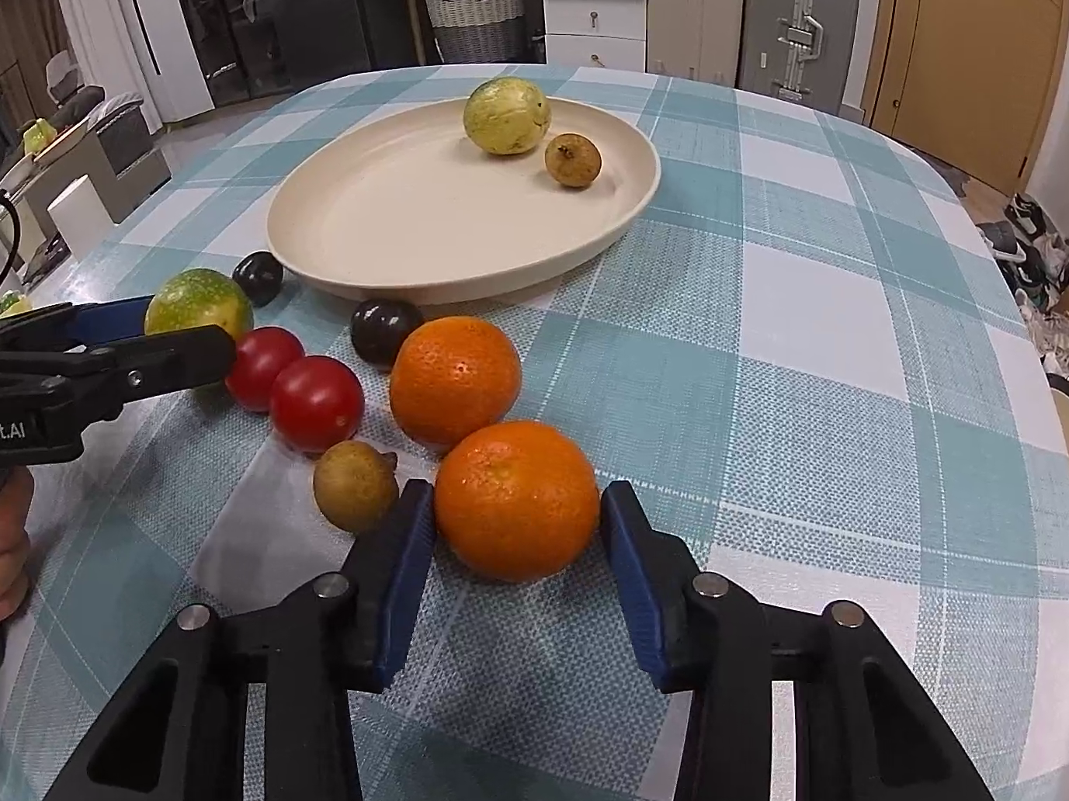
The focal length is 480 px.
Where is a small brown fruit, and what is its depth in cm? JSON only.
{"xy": [356, 486], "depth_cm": 11.7}
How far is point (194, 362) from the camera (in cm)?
12.1
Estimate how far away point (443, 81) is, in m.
0.409
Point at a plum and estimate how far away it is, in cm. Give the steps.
Position in the image: (386, 333)
Endpoints: (359, 357), (400, 301)
Size in the image = sqrt((400 - 359)^2 + (357 - 301)^2) = 69 px
Physical size: about 2.4 cm
Depth = focal length * physical size / size in the image = 480 * 2.4 / 69 = 16.7 cm
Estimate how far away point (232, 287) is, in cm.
15.8
